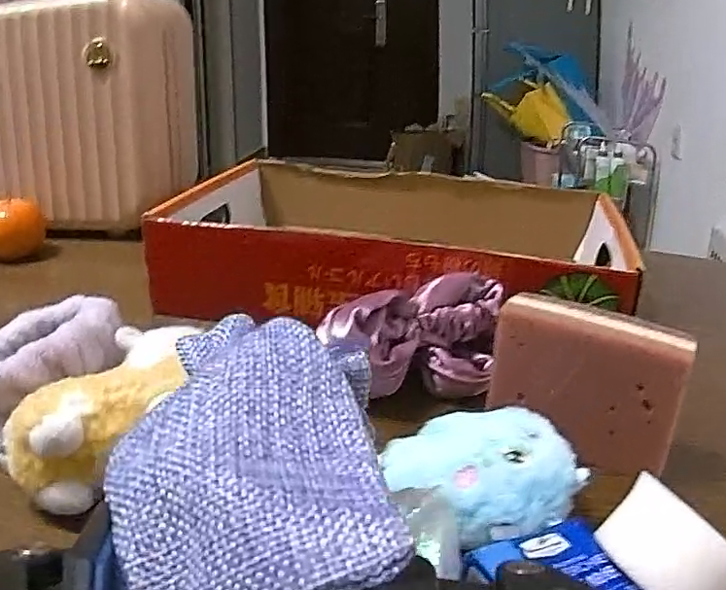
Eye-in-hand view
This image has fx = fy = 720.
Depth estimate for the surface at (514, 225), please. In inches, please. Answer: Approx. 25.6 inches.
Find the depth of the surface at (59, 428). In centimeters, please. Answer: Approx. 26.8 centimeters.
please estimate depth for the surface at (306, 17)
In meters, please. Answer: Approx. 4.738 meters.
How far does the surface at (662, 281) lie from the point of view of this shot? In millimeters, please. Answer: Approx. 630 millimeters.
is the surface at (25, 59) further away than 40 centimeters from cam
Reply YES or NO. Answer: YES.
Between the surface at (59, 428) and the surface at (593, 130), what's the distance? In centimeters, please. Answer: Approx. 239.4 centimeters.
